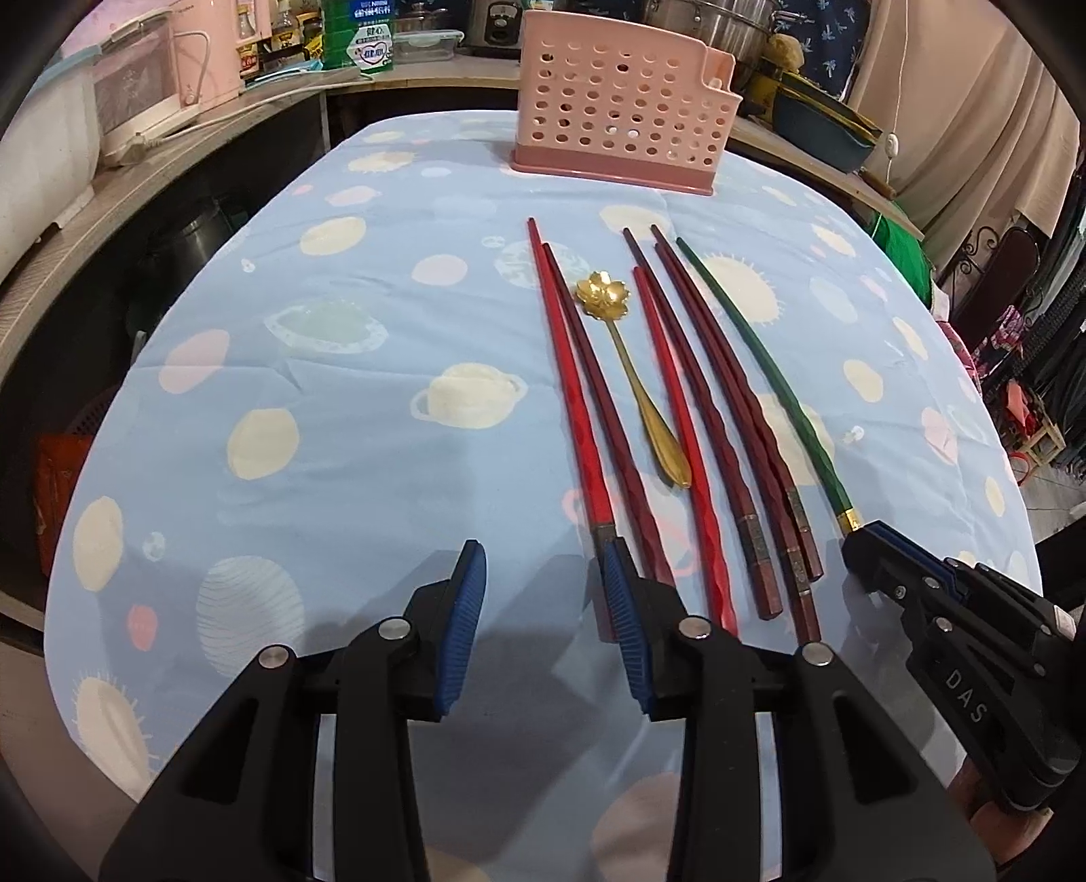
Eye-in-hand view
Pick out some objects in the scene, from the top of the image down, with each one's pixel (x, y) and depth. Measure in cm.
1. gold flower spoon: [604, 298]; 19.5 cm
2. red chopstick: [598, 510]; 14.1 cm
3. dark red chopstick: [646, 537]; 13.7 cm
4. red chopstick: [717, 586]; 12.8 cm
5. dark red chopstick: [768, 604]; 12.5 cm
6. dark red chopstick: [803, 612]; 12.4 cm

